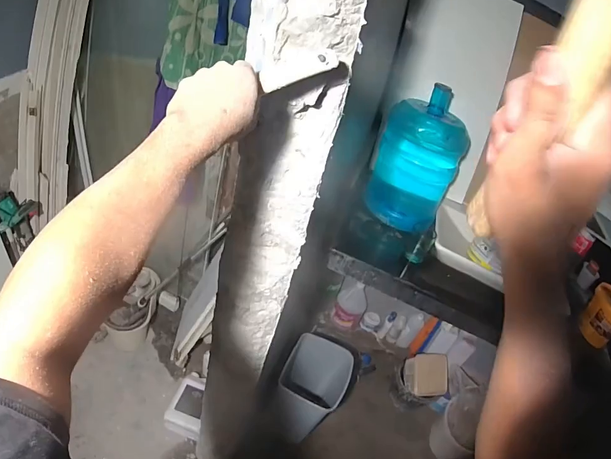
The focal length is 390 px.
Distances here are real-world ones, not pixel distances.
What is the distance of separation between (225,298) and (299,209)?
0.27m

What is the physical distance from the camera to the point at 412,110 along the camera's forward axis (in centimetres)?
113.4

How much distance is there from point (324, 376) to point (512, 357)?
56.53 inches

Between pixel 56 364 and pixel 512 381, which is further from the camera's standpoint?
pixel 512 381

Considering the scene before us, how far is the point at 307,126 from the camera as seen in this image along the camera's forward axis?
542mm

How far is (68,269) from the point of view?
213 millimetres

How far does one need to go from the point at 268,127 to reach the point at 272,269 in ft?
0.85

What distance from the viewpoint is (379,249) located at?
50.22 inches

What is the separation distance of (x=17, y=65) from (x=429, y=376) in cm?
239.6

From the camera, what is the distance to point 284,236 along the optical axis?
0.65 meters

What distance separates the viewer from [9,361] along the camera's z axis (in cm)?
17.1

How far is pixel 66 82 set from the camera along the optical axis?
4.836ft

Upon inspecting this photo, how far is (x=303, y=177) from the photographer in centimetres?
58.5

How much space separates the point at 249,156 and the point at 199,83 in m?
0.23

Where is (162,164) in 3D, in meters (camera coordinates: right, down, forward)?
(-0.116, -0.055, 0.300)

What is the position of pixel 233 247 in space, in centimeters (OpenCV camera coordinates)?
(-12.8, 3.3, 68.3)

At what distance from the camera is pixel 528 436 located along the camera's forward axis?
25.6cm

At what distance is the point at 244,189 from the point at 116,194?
36.7 cm

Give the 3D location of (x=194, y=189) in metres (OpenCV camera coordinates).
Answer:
(-0.530, -0.198, 1.811)
